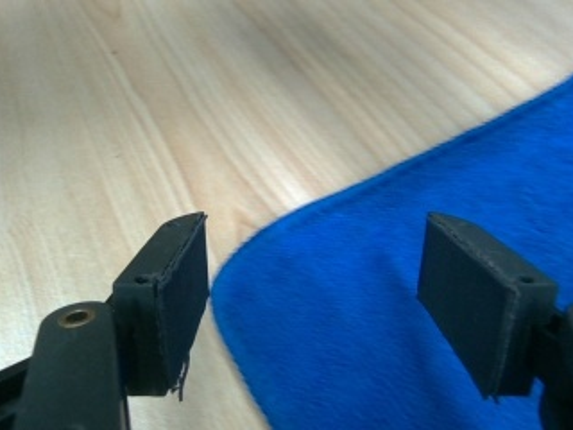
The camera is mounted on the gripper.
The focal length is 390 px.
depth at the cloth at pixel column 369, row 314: 4.9 inches
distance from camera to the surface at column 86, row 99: 6.9 inches
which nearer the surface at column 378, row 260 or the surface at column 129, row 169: The surface at column 378, row 260
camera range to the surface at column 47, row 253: 5.6 inches
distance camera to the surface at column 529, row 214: 5.3 inches
